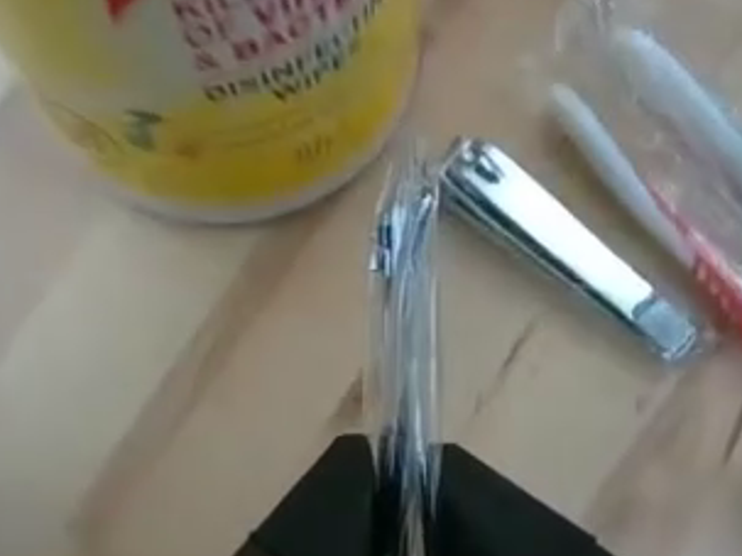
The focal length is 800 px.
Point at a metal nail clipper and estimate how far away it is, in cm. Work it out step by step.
Pixel: (564, 253)
Opposite edges: (448, 155), (682, 356)
Apparent size = sqrt((682 - 448)^2 + (356 - 155)^2) = 308 px
Physical size: about 7.9 cm
Depth = focal length * physical size / apparent size = 800 * 7.9 / 308 = 20.5 cm
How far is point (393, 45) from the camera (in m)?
0.189
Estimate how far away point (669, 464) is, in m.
0.192
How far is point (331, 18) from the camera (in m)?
0.160
